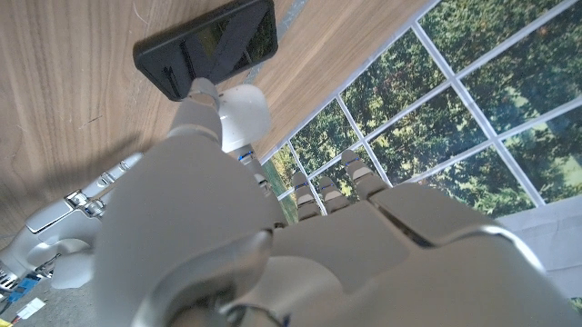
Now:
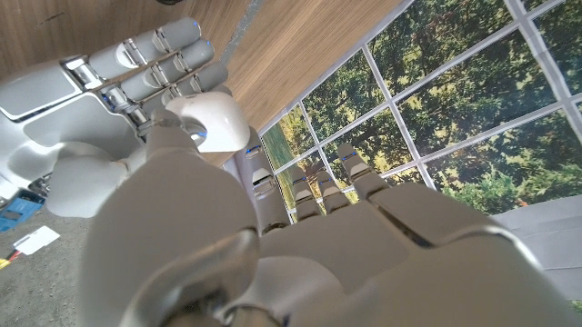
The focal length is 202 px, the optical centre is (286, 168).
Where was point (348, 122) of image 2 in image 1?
[331, 158]
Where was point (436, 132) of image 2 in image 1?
[403, 165]
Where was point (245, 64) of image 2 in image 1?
hidden
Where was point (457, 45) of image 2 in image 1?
[409, 97]
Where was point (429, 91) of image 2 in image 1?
[393, 132]
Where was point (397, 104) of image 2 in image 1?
[369, 142]
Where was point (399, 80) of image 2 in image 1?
[368, 123]
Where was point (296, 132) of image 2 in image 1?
[286, 167]
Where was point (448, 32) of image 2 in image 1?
[401, 86]
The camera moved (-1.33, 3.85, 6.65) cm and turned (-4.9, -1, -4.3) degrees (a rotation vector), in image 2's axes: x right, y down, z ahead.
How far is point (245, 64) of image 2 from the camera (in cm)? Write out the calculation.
Same point in image 1: hidden, so can't triangulate
Depth ≈ 37.1 cm
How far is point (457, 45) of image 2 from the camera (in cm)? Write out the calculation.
Same point in image 1: (409, 97)
Lens distortion: small, but non-square pixels can throw off triangulation
Depth ≈ 34.6 cm
